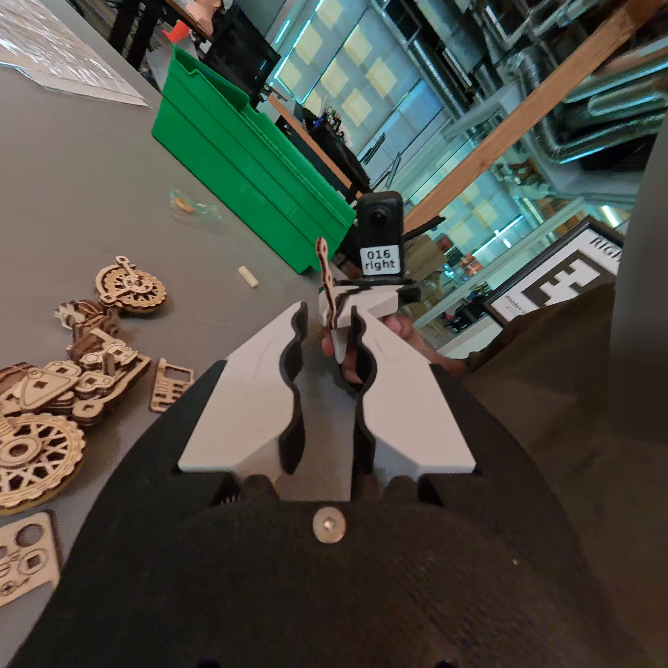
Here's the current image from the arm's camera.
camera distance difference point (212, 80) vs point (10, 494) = 12.4 inches.
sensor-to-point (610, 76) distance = 78.2 inches.
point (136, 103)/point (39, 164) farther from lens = Point (136, 103).
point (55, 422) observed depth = 4.3 inches.
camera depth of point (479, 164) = 92.9 inches.
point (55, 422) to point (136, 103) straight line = 19.1 inches.
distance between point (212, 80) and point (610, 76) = 119.3 inches.
